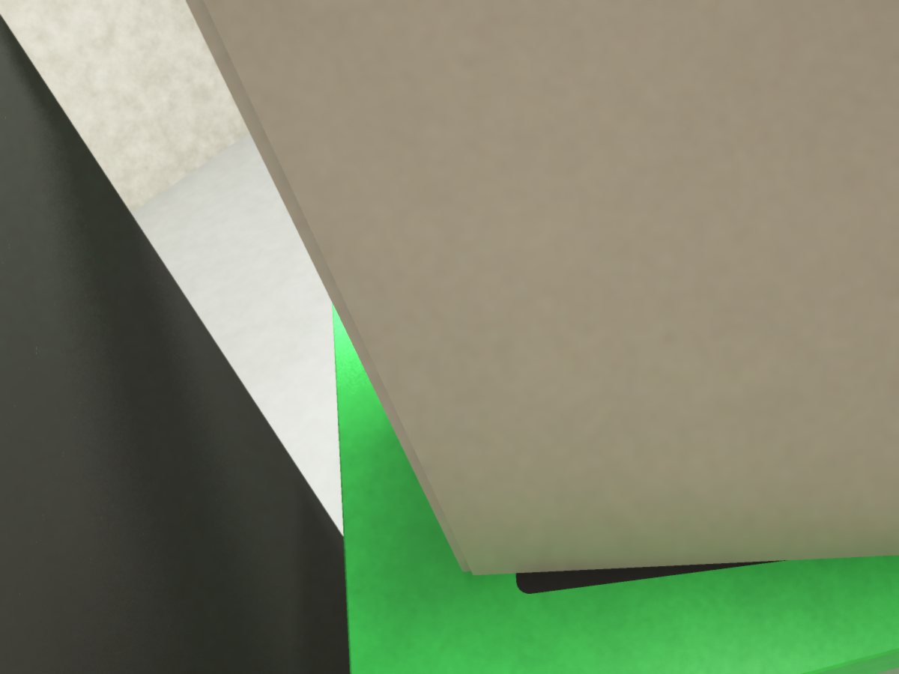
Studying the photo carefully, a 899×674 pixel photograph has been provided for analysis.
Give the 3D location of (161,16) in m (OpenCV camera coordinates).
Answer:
(-1.177, -1.312, 3.049)

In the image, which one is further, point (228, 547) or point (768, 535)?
point (228, 547)

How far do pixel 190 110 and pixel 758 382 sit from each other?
329.6cm

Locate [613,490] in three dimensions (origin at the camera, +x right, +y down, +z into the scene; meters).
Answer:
(0.109, 0.102, 0.497)

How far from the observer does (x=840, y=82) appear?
0.293m

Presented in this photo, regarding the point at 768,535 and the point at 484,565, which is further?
the point at 484,565

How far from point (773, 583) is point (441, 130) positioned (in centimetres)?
40.9

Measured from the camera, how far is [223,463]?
1.084 meters

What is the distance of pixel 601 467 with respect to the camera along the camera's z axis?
0.481 meters

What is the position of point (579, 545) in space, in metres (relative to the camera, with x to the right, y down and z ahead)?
(0.096, 0.154, 0.550)

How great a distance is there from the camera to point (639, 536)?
53.4 centimetres

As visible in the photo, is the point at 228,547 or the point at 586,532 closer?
the point at 586,532

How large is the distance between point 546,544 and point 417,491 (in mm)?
153

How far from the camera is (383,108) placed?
1.044 ft

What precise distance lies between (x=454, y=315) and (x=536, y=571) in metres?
0.275

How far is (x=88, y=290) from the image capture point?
0.856 meters

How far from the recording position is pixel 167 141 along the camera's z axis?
3.233 m

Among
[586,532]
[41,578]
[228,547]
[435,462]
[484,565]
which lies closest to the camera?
[435,462]

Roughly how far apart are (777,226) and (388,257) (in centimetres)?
18.4

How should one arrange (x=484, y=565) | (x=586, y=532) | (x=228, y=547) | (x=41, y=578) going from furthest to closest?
1. (x=228, y=547)
2. (x=41, y=578)
3. (x=484, y=565)
4. (x=586, y=532)

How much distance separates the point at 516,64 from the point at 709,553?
0.396m

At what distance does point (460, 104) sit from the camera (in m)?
0.314

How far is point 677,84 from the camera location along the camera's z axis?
0.300m
